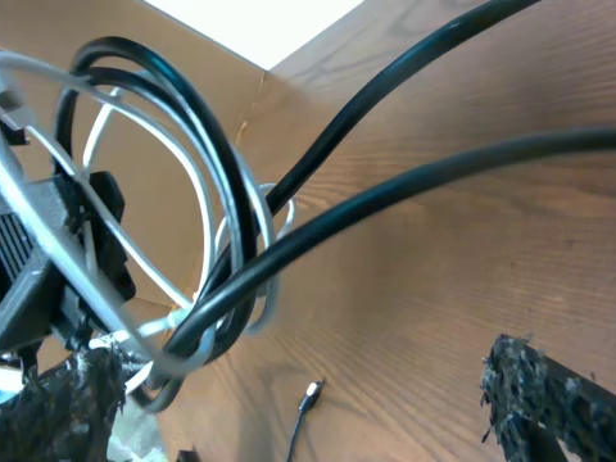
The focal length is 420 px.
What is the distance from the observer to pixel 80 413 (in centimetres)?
7.8

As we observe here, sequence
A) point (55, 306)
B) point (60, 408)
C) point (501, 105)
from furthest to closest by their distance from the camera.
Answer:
point (501, 105) → point (55, 306) → point (60, 408)

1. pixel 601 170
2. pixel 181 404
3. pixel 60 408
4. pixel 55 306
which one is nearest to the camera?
pixel 60 408

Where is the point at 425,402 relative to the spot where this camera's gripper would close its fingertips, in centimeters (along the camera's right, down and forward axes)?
(8.9, 8.9, 20.8)

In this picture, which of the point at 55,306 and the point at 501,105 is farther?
the point at 501,105

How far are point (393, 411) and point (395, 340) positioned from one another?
2.14 inches

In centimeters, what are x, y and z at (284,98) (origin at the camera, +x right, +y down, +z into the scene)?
(-4.7, -26.0, 81.2)

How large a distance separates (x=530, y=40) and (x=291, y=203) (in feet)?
1.124

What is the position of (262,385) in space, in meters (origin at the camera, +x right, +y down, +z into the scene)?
(-0.056, 0.188, 0.504)

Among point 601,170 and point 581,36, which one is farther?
point 581,36

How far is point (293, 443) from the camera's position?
16.32 inches

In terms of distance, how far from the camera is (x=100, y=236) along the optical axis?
14.7 cm

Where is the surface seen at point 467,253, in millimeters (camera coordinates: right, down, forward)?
(120, 17, 318)

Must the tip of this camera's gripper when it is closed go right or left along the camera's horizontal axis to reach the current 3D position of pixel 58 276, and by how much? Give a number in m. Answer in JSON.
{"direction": "left", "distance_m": 0.089}

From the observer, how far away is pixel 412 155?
0.414m

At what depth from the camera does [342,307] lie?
0.425 m

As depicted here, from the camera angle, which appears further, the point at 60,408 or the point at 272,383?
the point at 272,383

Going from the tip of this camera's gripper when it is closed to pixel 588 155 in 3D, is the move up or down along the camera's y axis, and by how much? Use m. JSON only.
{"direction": "up", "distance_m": 0.081}

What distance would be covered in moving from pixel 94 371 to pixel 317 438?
0.350 metres

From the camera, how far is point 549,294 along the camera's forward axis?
10.09 inches

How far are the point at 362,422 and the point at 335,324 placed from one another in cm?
10.3

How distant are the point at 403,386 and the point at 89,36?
89.3 cm

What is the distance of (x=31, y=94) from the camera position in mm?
789

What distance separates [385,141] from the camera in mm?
462

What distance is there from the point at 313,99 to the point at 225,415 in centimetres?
49.5

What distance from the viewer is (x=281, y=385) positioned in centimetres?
46.9

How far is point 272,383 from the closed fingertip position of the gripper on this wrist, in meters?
0.419
